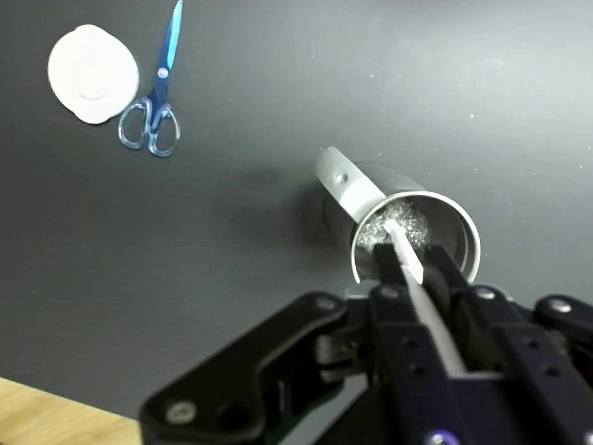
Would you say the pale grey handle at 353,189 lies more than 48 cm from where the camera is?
no
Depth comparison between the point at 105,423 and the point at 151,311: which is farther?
Probably the point at 105,423.
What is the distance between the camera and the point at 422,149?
The camera is 50.6 cm from the point at 422,149.
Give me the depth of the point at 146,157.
I'd say 51.2 cm.
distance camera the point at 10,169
About 51.6 cm.
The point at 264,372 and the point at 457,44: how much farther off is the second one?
The point at 457,44 is farther by 39.0 cm.
